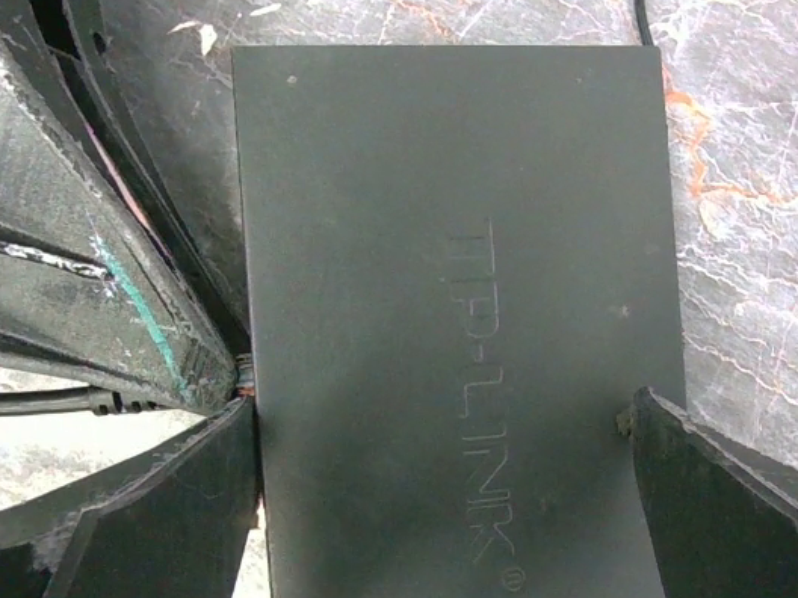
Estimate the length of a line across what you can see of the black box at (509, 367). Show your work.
Real size ≈ 9.9 cm
Edges: (257, 386), (682, 355)
Apparent size = √((682 - 257)² + (386 - 355)²) = 426 px
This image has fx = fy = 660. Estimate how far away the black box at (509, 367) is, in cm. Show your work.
Depth = focal length · real size / apparent size = 660 · 9.9 / 426 = 15.3 cm
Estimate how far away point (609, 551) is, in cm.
15.3
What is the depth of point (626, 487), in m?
0.154
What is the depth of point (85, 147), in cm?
12.1
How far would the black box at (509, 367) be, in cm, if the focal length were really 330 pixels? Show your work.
Depth = focal length · real size / apparent size = 330 · 9.9 / 426 = 7.7 cm
